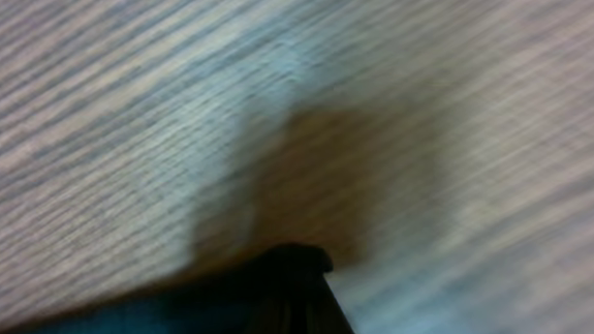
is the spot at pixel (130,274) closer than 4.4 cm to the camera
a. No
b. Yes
a

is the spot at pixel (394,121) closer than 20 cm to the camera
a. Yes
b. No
a

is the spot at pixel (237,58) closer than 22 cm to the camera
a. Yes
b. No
a

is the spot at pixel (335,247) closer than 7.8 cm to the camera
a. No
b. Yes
a

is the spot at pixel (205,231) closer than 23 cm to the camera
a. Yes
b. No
a

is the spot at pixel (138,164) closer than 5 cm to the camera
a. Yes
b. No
b

